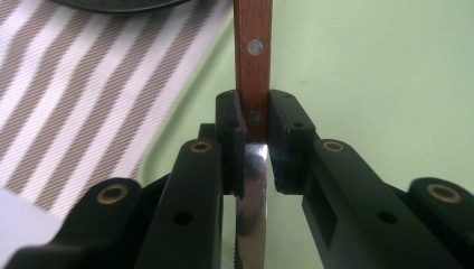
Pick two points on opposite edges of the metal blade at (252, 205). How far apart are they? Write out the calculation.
Actual size ≈ 1.3 cm
Edges: (236, 205), (266, 206)
Size in pixels = √((266 - 236)² + (206 - 205)²) = 30 px
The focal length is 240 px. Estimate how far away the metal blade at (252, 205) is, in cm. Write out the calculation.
Distance = focal length × actual size / size in pixels = 240 × 1.3 / 30 = 10.4 cm
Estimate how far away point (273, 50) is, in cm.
16.1
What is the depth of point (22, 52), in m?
0.162
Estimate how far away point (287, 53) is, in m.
0.162
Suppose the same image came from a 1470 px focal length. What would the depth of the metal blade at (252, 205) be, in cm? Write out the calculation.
Distance = focal length × actual size / size in pixels = 1470 × 1.3 / 30 = 63.7 cm
